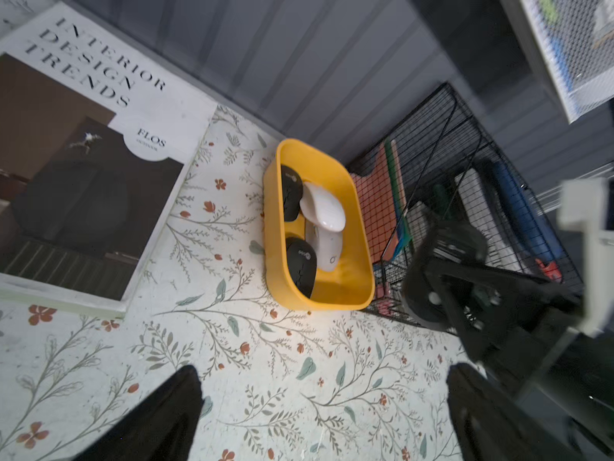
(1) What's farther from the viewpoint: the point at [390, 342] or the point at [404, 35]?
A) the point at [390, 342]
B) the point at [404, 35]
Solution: A)
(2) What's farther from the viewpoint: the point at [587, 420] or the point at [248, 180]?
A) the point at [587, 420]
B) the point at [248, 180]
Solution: B)
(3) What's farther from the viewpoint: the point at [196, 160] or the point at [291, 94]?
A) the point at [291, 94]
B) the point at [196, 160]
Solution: A)
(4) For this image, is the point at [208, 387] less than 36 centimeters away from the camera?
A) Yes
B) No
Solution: A)
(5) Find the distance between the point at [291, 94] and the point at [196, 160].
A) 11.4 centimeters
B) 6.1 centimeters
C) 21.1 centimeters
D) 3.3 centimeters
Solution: C)
